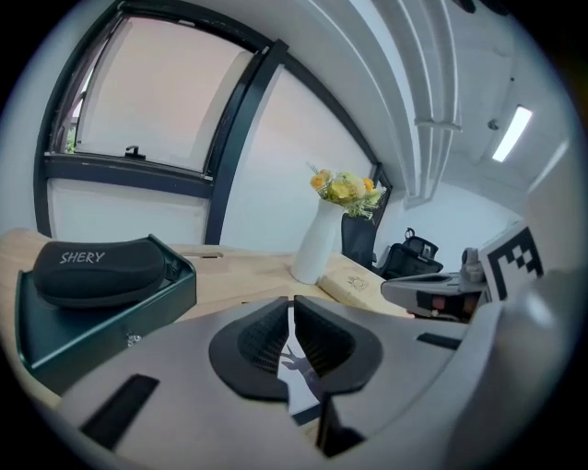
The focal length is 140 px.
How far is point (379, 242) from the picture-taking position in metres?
2.390

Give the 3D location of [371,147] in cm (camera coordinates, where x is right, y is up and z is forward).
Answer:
(87.8, 97.7, 128.8)

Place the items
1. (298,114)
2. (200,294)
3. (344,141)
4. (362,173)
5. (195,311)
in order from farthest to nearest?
(362,173)
(344,141)
(298,114)
(200,294)
(195,311)

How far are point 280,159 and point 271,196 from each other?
23.0cm

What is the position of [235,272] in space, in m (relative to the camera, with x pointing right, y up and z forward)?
(-0.145, -0.093, 0.325)

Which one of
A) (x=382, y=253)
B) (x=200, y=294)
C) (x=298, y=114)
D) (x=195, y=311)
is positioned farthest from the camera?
(x=382, y=253)

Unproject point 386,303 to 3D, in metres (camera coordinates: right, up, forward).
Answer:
(0.248, -0.186, 0.313)

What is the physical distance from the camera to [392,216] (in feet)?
7.348

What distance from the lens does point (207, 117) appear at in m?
0.501

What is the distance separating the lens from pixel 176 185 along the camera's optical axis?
454 mm

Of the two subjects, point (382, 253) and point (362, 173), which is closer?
point (362, 173)

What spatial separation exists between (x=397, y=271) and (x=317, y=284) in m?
1.138

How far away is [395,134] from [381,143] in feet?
0.589

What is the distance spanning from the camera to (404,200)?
2.140 metres

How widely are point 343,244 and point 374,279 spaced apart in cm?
40.3

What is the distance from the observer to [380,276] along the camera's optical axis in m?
1.224

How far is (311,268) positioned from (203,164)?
0.745 metres

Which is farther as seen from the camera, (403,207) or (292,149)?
(403,207)

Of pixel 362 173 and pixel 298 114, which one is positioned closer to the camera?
pixel 298 114

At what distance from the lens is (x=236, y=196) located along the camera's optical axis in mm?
684

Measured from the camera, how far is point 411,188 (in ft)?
7.288

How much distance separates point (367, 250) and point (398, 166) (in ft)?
4.136

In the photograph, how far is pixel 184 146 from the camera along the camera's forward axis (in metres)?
0.514
